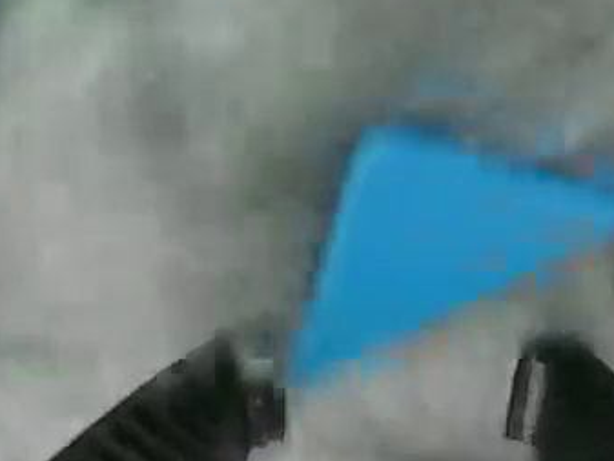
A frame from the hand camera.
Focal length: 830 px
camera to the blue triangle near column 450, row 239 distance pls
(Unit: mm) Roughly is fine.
111
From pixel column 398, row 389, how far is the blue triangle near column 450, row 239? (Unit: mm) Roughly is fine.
31
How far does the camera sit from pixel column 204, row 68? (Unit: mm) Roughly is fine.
98
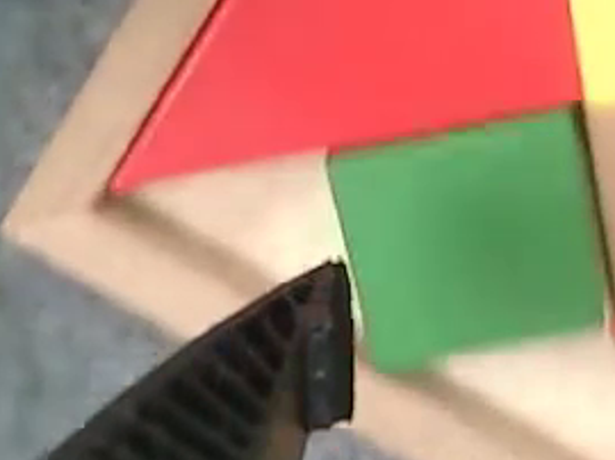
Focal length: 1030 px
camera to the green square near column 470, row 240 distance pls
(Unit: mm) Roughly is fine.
154
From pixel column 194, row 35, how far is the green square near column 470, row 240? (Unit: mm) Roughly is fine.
50
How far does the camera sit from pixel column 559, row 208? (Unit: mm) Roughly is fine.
151
